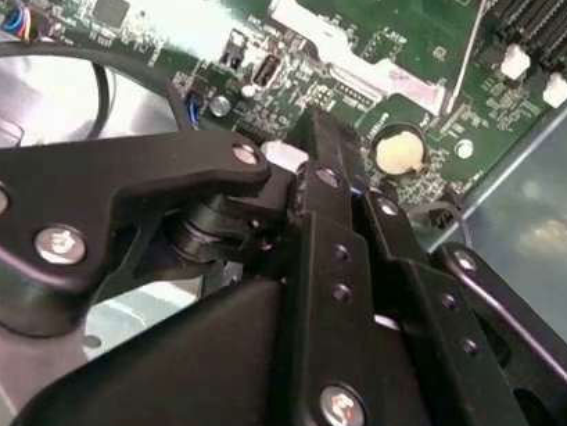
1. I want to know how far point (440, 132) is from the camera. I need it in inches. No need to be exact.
Looks like 9 inches.
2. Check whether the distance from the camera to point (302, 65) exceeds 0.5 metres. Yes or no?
No.
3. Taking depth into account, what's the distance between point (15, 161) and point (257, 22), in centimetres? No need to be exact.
Somewhere around 14 centimetres.
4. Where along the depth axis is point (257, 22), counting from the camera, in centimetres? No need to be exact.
About 20 centimetres from the camera.
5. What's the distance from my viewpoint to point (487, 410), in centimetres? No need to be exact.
Its depth is about 8 centimetres.
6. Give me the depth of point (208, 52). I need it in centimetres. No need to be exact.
20 centimetres.
